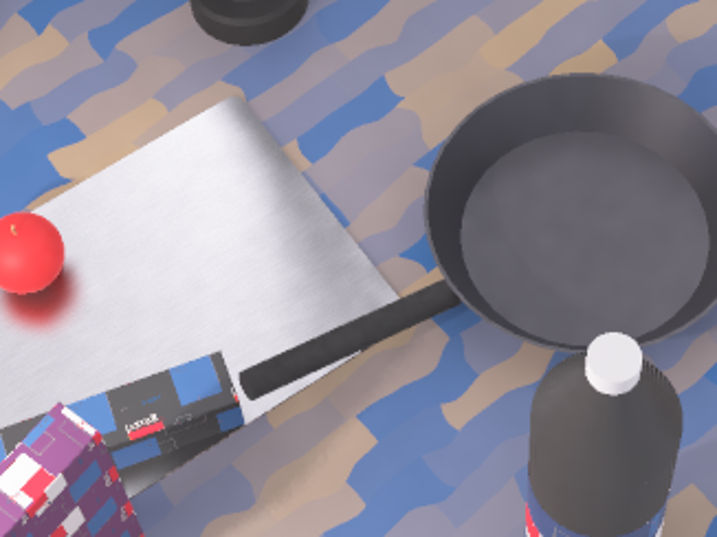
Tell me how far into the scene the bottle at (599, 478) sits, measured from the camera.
About 107 centimetres

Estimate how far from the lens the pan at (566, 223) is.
About 142 centimetres

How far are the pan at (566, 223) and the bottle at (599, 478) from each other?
About 38 centimetres

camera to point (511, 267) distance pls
About 140 centimetres

